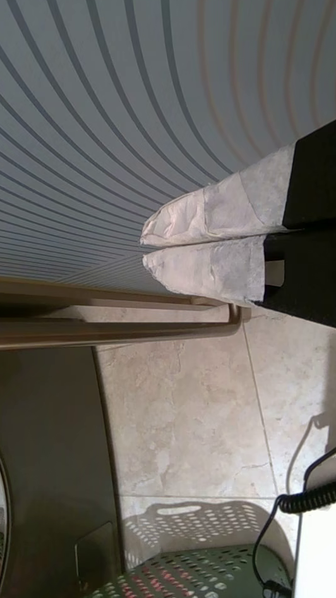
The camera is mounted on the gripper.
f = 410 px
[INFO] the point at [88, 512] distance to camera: 0.849 meters
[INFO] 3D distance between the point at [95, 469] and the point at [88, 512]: 0.080 meters
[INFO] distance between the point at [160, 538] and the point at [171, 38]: 0.933 meters
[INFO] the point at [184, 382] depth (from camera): 0.862 meters
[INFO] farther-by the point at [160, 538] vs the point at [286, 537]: 0.140 meters
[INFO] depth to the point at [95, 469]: 0.886 meters
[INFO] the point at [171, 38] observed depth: 0.169 meters
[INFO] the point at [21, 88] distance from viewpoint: 0.175 meters
